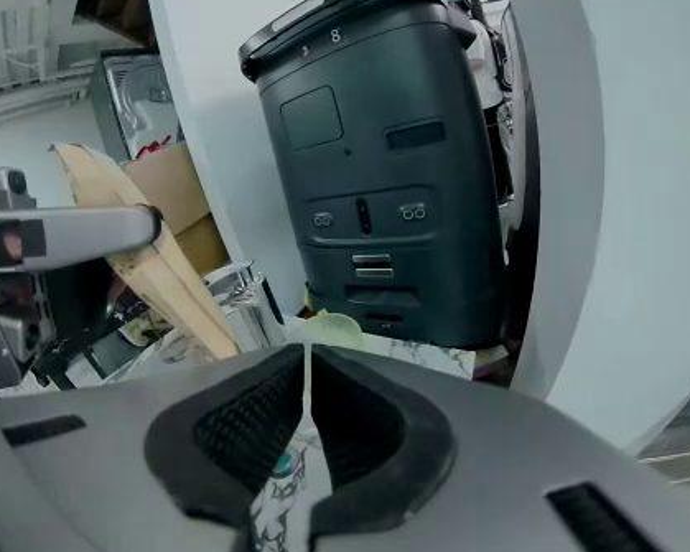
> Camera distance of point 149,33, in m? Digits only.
1.014
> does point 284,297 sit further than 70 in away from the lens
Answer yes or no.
no
